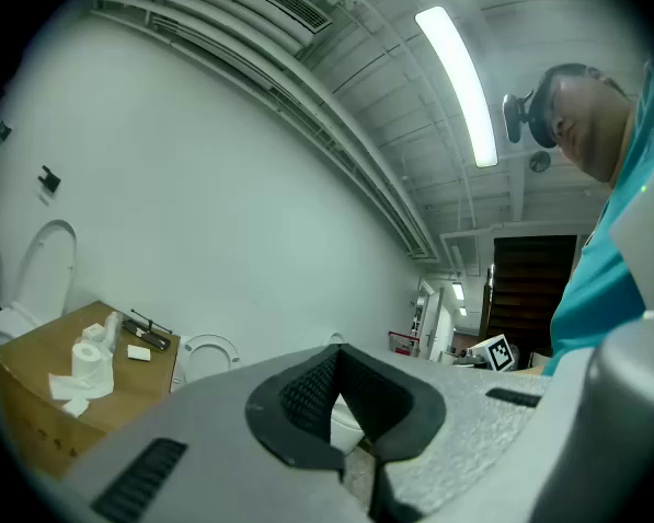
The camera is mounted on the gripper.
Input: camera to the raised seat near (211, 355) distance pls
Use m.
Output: 0.7m.
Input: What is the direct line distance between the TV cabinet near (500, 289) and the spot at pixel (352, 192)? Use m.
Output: Not in this picture.
